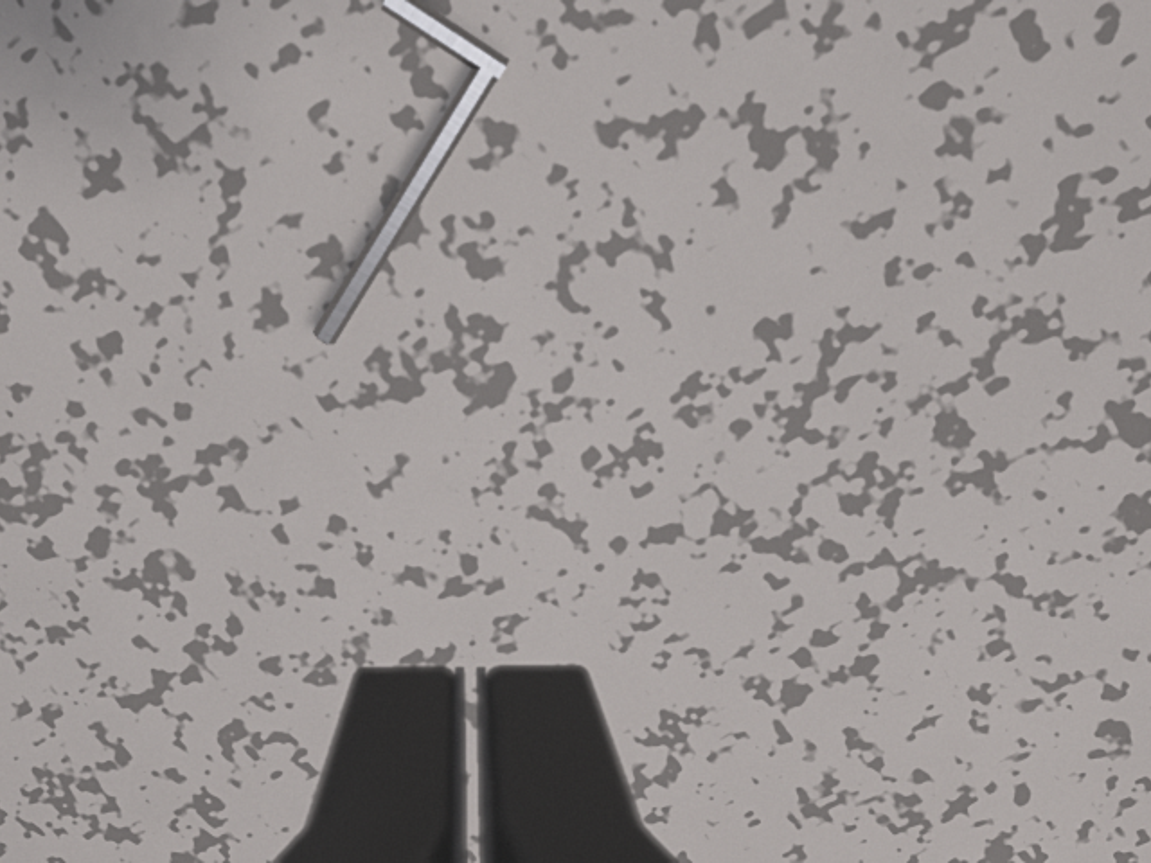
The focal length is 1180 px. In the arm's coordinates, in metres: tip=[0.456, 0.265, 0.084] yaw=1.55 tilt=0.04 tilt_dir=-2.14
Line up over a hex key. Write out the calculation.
Hex key: pixel (428, 159)
Spot straight below the gripper: (484, 351)
Error right in the image ≈ -0.008 m
Error up in the image ≈ 0.031 m
Image right, in the arm's axes = (cos(yaw), sin(yaw)) = (cos(1.55), sin(1.55)) = (0.021, 1.000)
Image up, in the arm's axes = (-sin(yaw), cos(yaw)) = (-1.000, 0.021)
Move = error right × image right + error up × image up = -0.008 × (0.021, 1.000) + 0.031 × (-1.000, 0.021) = (-0.031, -0.007) m
New position = tip + move = (0.456, 0.265) + (-0.031, -0.007) = (0.425, 0.258) m
Distance to move = √((-0.031)² + (-0.007)²) = 0.032 m
Lined up already (within 0.02 m)? 0.032 ≥ 0.02, so no
